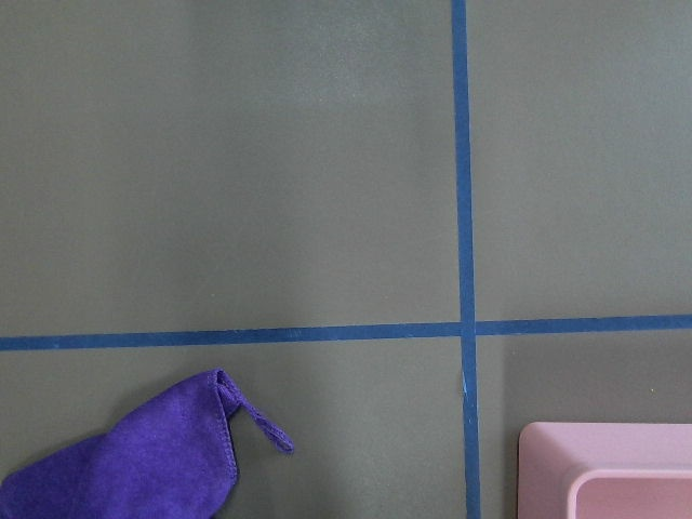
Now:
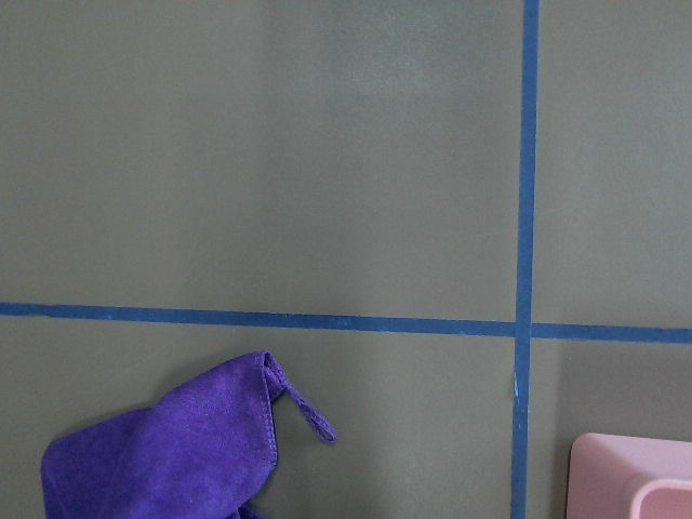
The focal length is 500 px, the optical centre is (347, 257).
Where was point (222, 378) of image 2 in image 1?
[175, 400]
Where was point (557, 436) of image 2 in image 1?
[505, 427]
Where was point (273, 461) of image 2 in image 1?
[233, 476]
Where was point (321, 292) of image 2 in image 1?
[270, 306]
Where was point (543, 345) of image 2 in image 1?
[488, 342]
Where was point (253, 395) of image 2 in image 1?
[208, 413]
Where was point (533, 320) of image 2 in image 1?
[477, 319]
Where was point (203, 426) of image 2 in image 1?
[160, 449]
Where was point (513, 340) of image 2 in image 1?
[459, 339]
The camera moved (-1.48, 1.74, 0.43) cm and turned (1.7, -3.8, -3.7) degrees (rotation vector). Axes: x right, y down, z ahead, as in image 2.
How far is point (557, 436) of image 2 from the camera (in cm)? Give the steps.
In image 1: (505, 427)
Lens distortion: small
With the camera's turn undone = (505, 427) rotated by (-1.7, 3.8, 3.7) degrees = (532, 459)
Shift in x = 532 - 557 = -25 px
Pixels from centre = 532 - 347 = 185 px
Depth = (focal length * move right - pixels from centre * move ahead) / shift = (500 * (-1.48) - 185 * 0.43) / (-25) = (-740 - 79.55) / (-25) = -819.55 / (-25) = 32.8 cm
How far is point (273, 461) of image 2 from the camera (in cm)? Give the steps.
In image 1: (233, 476)
Lens distortion: small
With the camera's turn undone = (233, 476) rotated by (-1.7, 3.8, 3.7) degrees = (252, 484)
Shift in y = 484 - 461 = 23 px
Pixels from centre = 484 - 257 = 227 px
Depth = (focal length * move down - pixels from centre * move ahead) / shift = (500 * 1.74 - 227 * 0.43) / 23 = (870 - 97.61) / 23 = 772.39 / 23 = 33.6 cm
